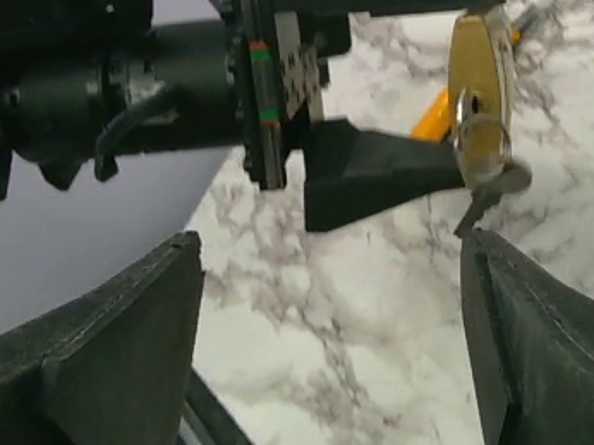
distance camera to the key at pixel (488, 193) (millimeters): 222
the surface at (589, 115) distance from lens (millimeters): 386
range to the surface at (272, 105) (millimeters): 245
farther item, the surface at (543, 263) vs the surface at (345, 153): surface at (543, 263)
viewer distance to the surface at (328, 42) (millimeters): 363
